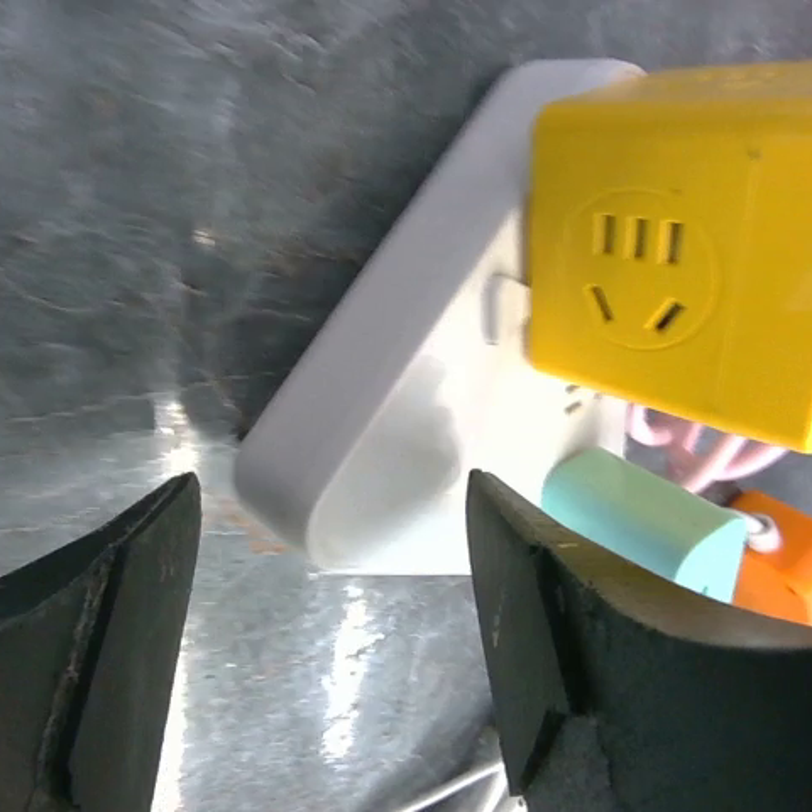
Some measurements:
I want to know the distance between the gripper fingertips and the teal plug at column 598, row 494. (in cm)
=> about 7.0 centimeters
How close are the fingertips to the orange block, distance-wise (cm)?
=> about 23.3 centimeters
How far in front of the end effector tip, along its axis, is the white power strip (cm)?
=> about 0.8 centimeters
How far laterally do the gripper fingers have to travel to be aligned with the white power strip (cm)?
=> 1.7 centimeters right
